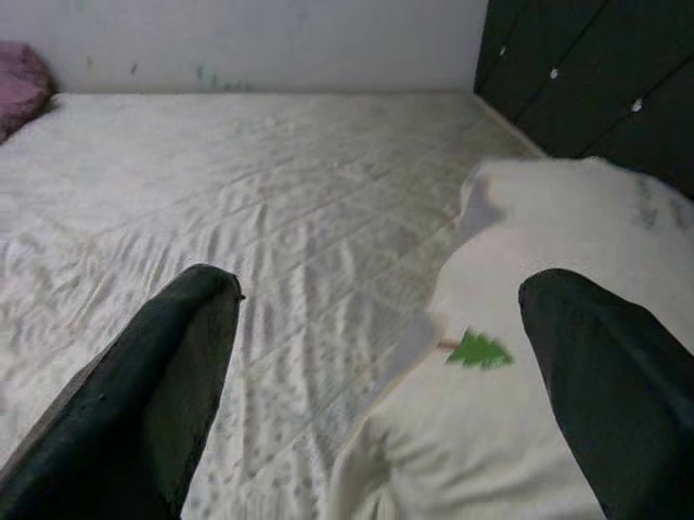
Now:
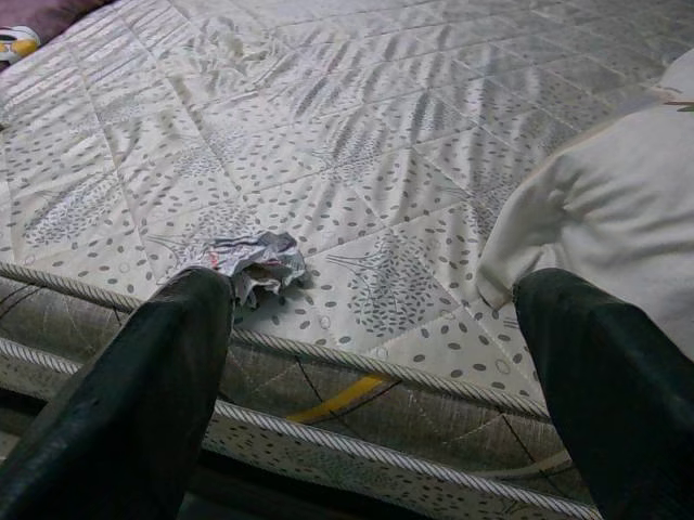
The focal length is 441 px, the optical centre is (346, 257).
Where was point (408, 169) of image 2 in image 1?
[246, 405]
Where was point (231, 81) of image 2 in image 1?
[40, 330]
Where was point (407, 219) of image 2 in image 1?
[252, 475]
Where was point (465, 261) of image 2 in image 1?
[317, 511]
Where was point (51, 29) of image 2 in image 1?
out of view
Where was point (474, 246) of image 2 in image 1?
[322, 489]
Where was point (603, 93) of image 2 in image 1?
[407, 256]
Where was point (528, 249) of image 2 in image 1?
[367, 497]
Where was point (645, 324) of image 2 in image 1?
on the gripper
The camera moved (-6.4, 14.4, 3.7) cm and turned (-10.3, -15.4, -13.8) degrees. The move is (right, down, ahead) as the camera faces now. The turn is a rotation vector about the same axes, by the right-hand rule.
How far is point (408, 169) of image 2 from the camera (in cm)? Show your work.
Match in image 1: (246, 405)
Lens distortion: small
With the camera's turn undone = (246, 405) rotated by (10.3, 15.4, 13.8) degrees = (346, 306)
Parallax in y = 306 − 169 = 137 px
Pixels from centre = 306 − 257 = 49 px
Depth = (focal length × move down − pixels from centre × move ahead) / parallax = (441 × 14.4 − 49 × 3.7) / 137 = (6350.4 − 181.3) / 137 = 6169.1 / 137 = 45.0 cm
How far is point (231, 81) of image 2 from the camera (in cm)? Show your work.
Match in image 1: (40, 330)
Lens distortion: small
With the camera's turn undone = (40, 330) rotated by (10.3, 15.4, 13.8) degrees = (192, 194)
Parallax in y = 194 − 81 = 113 px
Pixels from centre = 194 − 257 = -63 px
Depth = (focal length × move down − pixels from centre × move ahead) / parallax = (441 × 14.4 − (-63) × 3.7) / 113 = (6350.4 − (-233.1)) / 113 = 6583.5 / 113 = 58.3 cm
